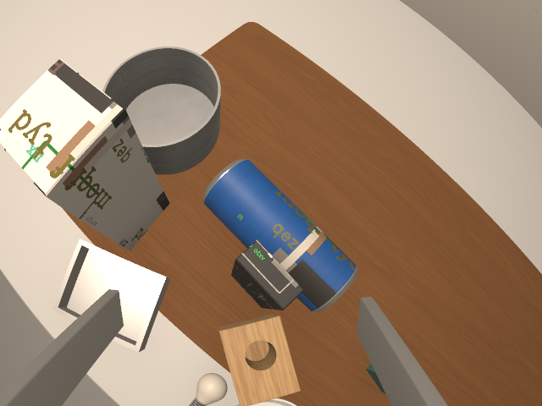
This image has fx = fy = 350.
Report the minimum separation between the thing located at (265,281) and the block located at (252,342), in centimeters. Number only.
0.7

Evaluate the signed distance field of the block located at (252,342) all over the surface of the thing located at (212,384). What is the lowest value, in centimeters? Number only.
0.7

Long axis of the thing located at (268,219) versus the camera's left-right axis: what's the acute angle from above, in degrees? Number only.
45

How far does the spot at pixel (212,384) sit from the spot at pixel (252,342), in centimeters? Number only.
5.0

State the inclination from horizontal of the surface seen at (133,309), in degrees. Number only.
0

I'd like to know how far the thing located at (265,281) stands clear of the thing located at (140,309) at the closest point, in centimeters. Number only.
5.3

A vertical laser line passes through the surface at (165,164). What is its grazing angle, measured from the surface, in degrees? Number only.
1

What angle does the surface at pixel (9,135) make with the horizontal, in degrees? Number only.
0

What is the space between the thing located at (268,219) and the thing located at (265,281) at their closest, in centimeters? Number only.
0.7

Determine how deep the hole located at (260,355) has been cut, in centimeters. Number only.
4.4

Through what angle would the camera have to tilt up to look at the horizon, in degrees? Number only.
72

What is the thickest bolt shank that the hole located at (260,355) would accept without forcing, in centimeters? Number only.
2.3

